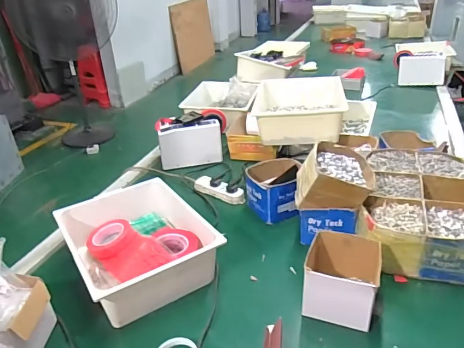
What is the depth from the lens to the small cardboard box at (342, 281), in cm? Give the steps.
Edge pixels: (351, 234), (330, 323)
True size across the line of sight ≈ 18.3 cm
Size in the image = √((351 - 330)² + (323 - 234)²) = 91 px
Focal length ≈ 400 px
Distance = focal length · true size / size in the image = 400 · 18.3 / 91 = 80.4 cm
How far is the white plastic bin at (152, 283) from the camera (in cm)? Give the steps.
Edge pixels: (91, 298), (224, 236)
True size across the line of sight ≈ 34.7 cm
Size in the image = √((224 - 91)² + (298 - 236)²) = 147 px
Distance = focal length · true size / size in the image = 400 · 34.7 / 147 = 94.4 cm
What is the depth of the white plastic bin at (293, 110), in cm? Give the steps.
Edge pixels: (251, 109), (348, 109)
True size across the line of sight ≈ 33.0 cm
Size in the image = 348 - 251 = 97 px
Distance = focal length · true size / size in the image = 400 · 33.0 / 97 = 136.1 cm
